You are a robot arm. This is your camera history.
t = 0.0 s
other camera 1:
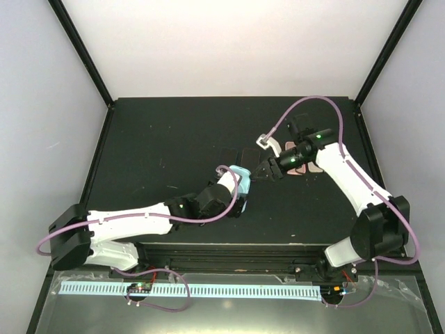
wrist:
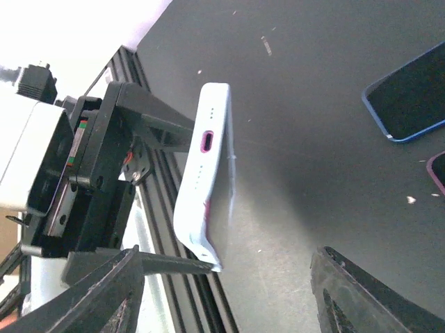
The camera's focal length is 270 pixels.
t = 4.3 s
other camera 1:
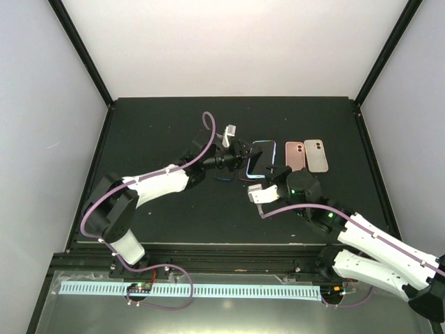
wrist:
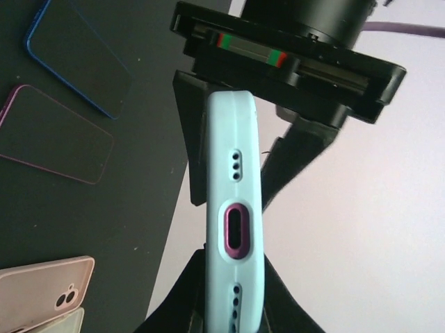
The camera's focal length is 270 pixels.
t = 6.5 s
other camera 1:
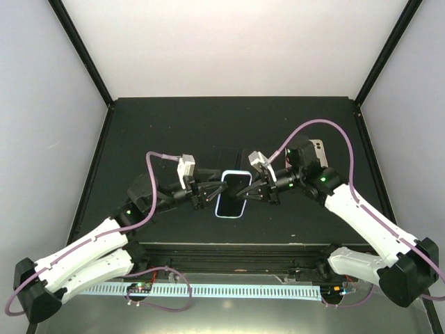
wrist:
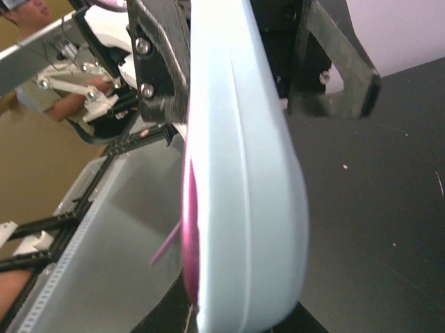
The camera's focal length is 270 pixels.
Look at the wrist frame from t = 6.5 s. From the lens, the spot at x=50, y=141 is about 2959 millimeters away.
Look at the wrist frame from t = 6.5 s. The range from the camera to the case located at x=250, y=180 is 54 millimeters.
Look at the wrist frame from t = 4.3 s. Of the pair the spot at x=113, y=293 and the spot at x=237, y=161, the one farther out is the spot at x=113, y=293.
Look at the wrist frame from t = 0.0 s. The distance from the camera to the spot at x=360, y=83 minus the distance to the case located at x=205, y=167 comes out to 190 millimeters.
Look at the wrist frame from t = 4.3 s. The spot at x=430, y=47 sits 575 millimeters from the camera.
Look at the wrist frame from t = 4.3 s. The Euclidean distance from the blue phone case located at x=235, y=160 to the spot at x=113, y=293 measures 527 millimeters.
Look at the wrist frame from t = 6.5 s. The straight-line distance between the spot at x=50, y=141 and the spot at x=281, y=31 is 3391 millimeters.
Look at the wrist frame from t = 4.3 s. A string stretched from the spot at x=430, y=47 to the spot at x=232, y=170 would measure 729 millimeters.
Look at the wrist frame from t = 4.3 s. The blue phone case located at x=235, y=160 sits 63 millimeters from the camera.
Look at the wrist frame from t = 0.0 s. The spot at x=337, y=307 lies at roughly 67 millimeters from the camera.
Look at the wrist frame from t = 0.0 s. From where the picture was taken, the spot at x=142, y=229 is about 454 millimeters away.
